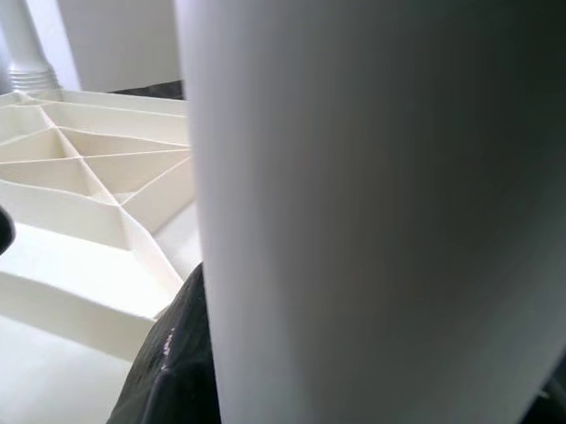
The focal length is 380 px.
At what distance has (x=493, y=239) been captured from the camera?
46 mm

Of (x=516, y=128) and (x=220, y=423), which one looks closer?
(x=516, y=128)

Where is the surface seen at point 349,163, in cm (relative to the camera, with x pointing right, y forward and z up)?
(0.8, 4.5, 0.6)

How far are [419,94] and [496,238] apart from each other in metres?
0.020

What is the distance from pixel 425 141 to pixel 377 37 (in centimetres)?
1.2

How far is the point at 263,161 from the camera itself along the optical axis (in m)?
0.050

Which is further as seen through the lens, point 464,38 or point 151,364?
point 151,364

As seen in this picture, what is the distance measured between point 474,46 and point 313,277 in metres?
0.033

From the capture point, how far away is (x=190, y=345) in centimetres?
6.2

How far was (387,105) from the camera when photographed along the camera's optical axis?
1.65 inches

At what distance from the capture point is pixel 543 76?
38 millimetres

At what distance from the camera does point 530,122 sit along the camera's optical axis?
40 millimetres

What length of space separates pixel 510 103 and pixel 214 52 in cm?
3.6

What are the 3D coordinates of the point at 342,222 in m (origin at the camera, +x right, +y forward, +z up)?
(0.007, 0.047, -0.001)

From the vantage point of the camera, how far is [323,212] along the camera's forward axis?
0.048 meters

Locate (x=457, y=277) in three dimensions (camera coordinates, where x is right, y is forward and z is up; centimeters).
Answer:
(2.2, 4.8, -0.8)

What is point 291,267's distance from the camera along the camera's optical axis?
5.2cm

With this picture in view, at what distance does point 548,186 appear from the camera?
43mm

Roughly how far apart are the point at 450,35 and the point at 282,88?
1.9 cm
